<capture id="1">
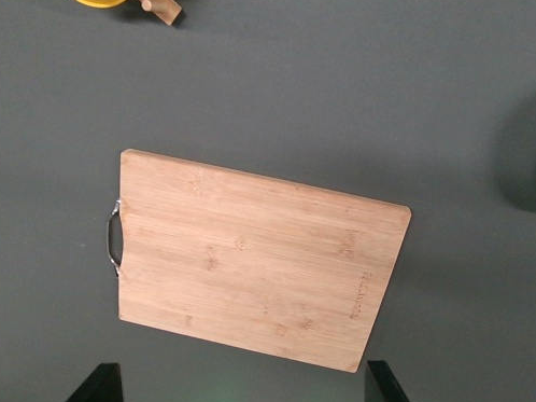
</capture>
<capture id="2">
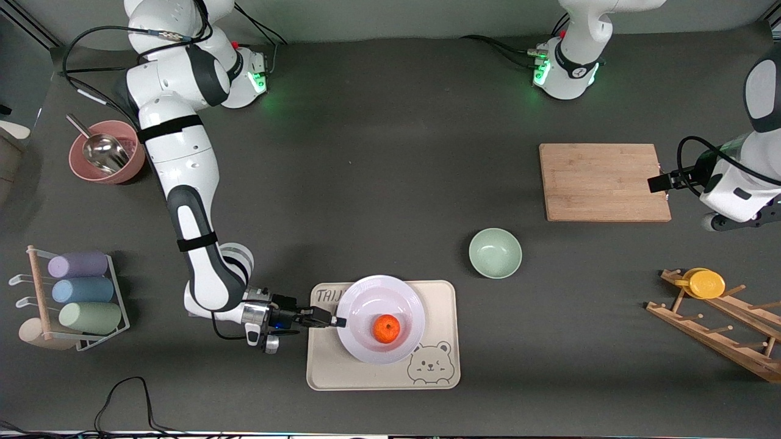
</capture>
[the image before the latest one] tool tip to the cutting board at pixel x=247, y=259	34 centimetres
